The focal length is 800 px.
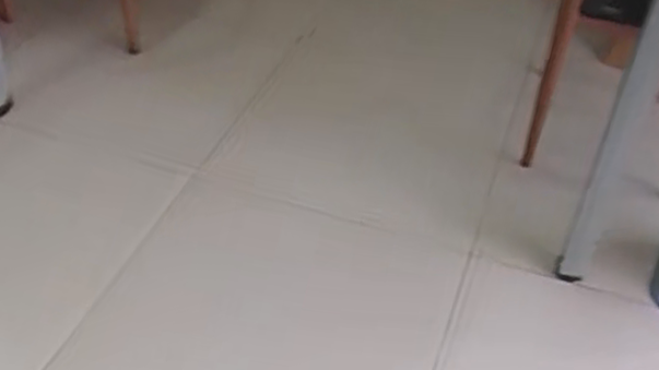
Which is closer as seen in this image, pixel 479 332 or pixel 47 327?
pixel 479 332

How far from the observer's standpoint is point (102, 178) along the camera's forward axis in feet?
5.408

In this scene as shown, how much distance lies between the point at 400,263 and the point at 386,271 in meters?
0.033

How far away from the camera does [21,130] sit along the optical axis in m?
1.642

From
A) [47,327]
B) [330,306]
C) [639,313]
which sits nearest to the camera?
[639,313]

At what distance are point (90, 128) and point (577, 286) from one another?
994 mm

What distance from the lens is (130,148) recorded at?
162.5 cm

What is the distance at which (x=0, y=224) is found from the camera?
1.818 meters

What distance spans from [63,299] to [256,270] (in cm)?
50.6

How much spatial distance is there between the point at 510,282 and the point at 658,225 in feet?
1.122

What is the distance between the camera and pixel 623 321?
144.0cm

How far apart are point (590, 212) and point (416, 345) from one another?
0.418 m

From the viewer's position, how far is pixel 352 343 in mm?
1583

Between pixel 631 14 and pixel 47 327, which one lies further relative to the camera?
pixel 47 327

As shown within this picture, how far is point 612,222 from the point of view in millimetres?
1456

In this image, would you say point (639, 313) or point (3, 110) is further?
point (3, 110)

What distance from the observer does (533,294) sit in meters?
1.480

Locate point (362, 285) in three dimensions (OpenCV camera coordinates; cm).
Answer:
(6.5, 20.0, 158.5)

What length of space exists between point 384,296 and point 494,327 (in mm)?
224

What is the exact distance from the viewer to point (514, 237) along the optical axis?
5.021ft

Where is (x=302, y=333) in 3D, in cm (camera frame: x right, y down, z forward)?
(-5.4, 29.8, 160.6)

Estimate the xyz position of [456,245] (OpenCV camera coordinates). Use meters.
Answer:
(0.246, 0.117, 1.538)

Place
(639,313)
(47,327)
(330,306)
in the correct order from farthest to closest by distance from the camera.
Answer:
1. (47,327)
2. (330,306)
3. (639,313)
